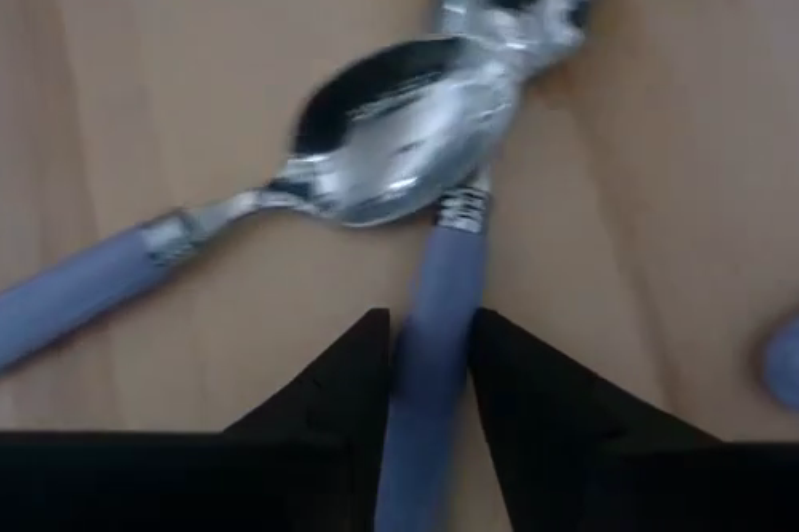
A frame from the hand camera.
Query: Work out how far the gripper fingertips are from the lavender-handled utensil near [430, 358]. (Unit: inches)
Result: 0.7 inches
